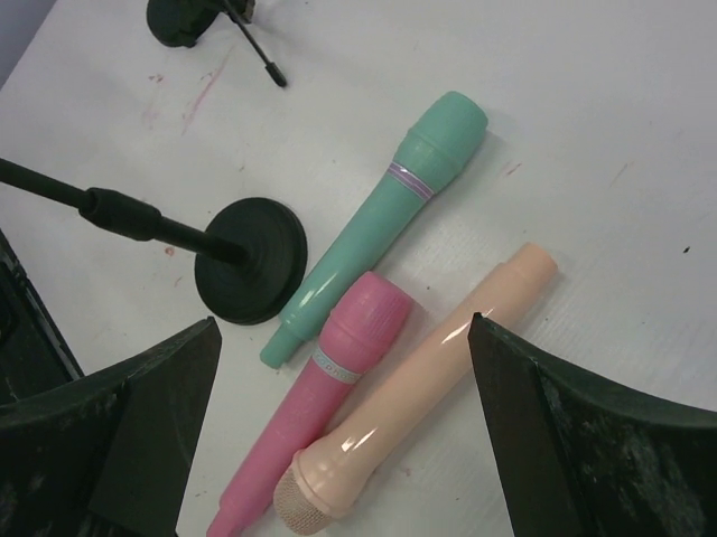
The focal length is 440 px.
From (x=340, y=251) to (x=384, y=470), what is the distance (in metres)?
0.153

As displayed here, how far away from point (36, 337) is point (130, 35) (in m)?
0.376

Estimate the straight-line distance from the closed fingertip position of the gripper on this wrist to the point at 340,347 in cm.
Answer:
13.9

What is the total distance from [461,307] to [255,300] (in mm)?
168

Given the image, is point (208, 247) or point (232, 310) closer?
point (208, 247)

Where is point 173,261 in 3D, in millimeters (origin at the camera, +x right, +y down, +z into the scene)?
(-181, -9, 422)

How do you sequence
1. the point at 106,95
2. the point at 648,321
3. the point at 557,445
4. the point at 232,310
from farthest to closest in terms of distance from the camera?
the point at 106,95 > the point at 232,310 > the point at 648,321 > the point at 557,445

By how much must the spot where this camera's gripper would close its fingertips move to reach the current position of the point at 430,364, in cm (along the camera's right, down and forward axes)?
(4.8, 3.7, 11.7)

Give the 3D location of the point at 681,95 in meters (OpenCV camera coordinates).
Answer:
(0.197, -0.108, 0.268)

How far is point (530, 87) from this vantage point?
0.309 meters

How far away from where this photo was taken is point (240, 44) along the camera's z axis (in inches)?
17.52

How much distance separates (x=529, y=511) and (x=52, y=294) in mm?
554

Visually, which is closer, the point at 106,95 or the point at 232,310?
the point at 232,310

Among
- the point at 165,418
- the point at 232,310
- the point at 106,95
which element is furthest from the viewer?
the point at 106,95

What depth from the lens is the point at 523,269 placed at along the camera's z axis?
0.260 m

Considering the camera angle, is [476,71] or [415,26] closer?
[476,71]

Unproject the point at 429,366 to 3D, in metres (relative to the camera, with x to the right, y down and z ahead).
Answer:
(0.041, 0.058, 0.265)

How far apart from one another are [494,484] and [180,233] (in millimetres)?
260

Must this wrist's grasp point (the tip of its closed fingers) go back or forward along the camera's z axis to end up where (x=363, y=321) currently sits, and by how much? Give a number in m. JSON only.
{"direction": "forward", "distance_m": 0.131}

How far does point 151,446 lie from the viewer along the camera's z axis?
3.97 inches

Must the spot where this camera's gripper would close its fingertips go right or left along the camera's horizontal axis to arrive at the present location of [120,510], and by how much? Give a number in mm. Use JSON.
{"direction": "left", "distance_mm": 43}

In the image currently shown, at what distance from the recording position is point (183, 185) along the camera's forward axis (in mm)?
438

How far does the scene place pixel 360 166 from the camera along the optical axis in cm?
35.5

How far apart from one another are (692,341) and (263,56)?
1.279 feet

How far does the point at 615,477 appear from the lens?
6.5cm

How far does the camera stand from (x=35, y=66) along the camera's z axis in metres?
0.616

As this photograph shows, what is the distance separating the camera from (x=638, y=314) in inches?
10.01
